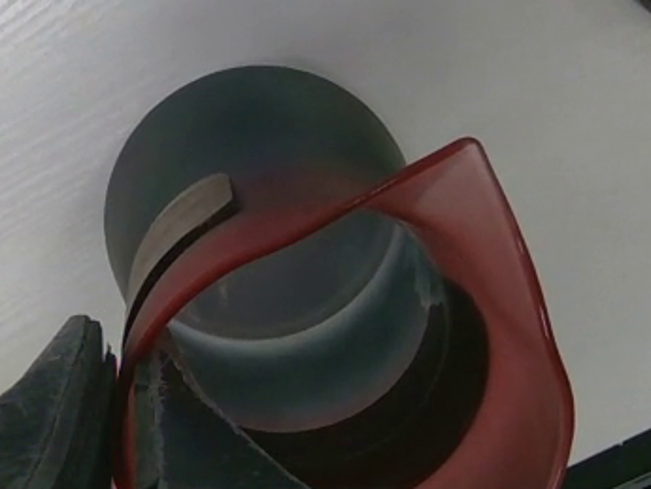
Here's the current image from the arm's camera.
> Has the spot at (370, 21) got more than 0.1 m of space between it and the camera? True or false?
true
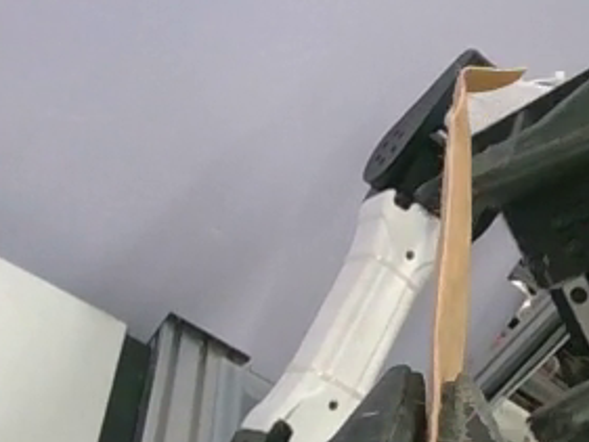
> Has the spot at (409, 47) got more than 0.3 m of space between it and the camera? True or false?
true
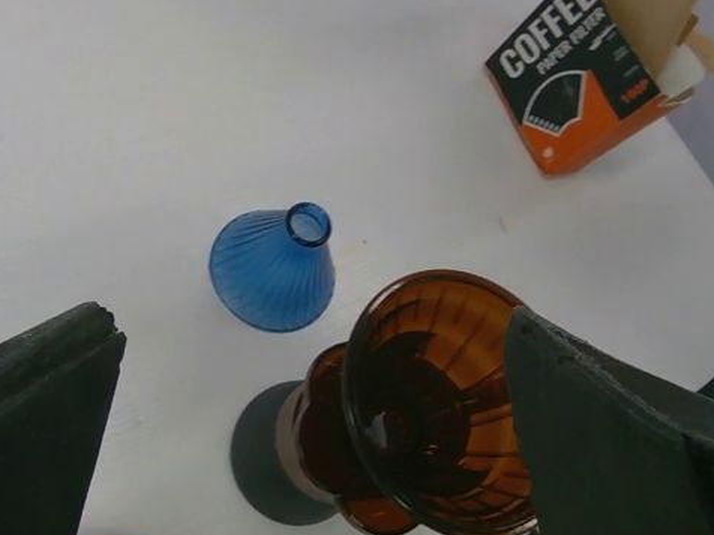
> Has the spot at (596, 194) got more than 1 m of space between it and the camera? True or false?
false
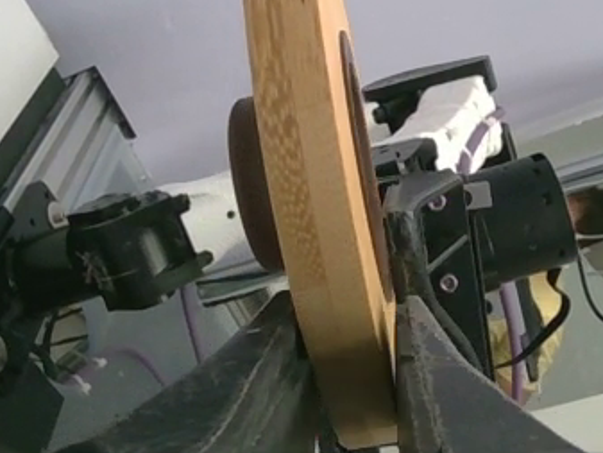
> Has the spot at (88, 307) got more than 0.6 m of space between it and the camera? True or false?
true
